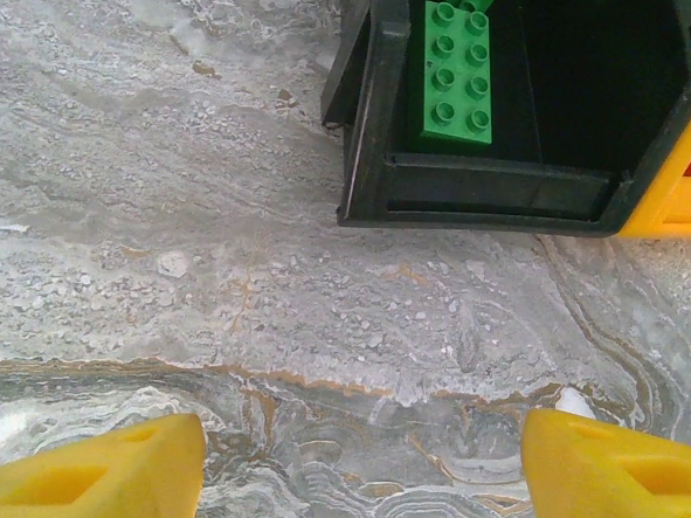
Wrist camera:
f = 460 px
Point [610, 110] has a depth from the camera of 0.182 metres.
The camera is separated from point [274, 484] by 0.163 metres.
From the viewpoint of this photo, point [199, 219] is 0.177 metres away.
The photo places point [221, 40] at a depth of 0.196 metres.
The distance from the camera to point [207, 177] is 0.181 metres.
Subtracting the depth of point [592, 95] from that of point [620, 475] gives -0.130 metres.
